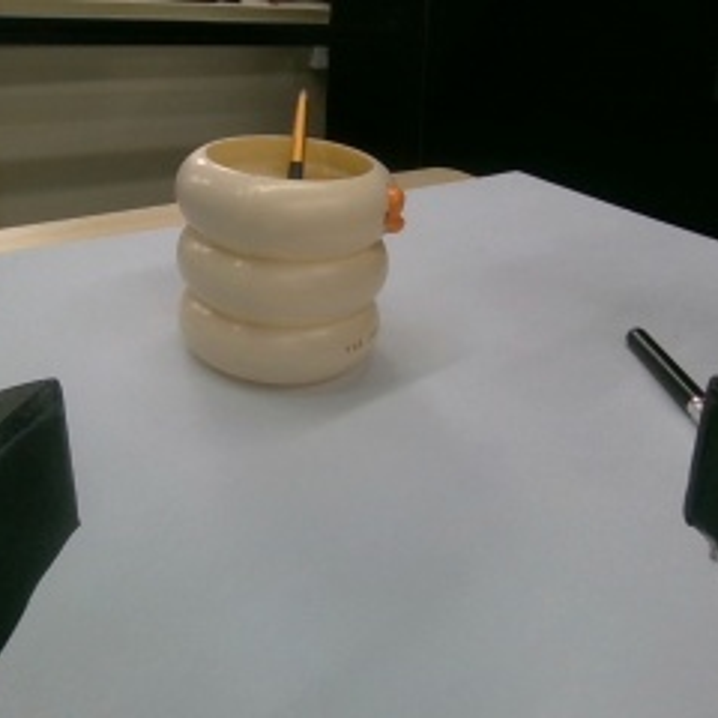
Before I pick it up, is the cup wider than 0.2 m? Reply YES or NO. NO
